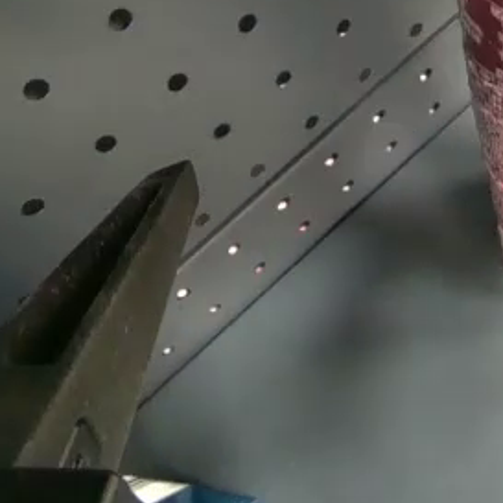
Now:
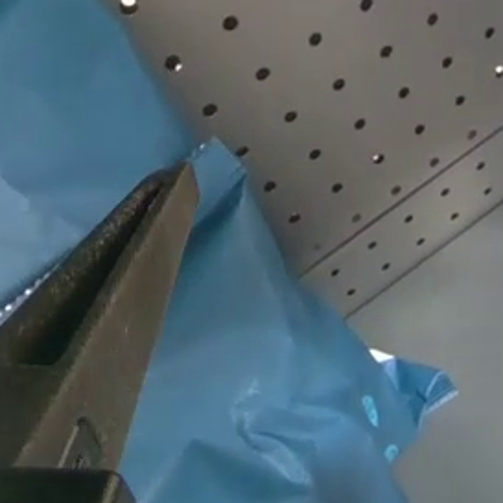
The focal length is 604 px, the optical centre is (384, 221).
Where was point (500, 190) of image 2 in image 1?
[321, 222]
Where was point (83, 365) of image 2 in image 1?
on the gripper
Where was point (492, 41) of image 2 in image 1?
[258, 35]
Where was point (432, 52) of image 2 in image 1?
[140, 72]
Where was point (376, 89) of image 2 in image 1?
[43, 150]
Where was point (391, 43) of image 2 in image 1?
[42, 73]
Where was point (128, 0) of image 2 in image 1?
out of view
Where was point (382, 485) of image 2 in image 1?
out of view
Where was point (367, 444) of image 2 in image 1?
out of view
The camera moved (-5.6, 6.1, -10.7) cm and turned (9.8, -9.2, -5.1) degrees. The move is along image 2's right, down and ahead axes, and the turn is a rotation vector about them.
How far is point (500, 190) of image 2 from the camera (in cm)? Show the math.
Same point in image 1: (321, 222)
Lens distortion: small
With the camera's turn undone = (321, 222) rotated by (-9.8, 9.2, 5.1) degrees = (414, 325)
Parallax in y = 325 - 190 = 135 px
Pixels from centre = 325 - 221 = 104 px
Depth = (focal length * move down - pixels from centre * move ahead) / parallax = (604 * 6.1 - 104 * (-10.7)) / 135 = (3684.4 - (-1112.8)) / 135 = 4797.2 / 135 = 35.5 cm
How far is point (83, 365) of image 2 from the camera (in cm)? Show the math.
Same point in image 1: it moves with the camera, so can't triangulate
Estimated depth ~ 8.0 cm
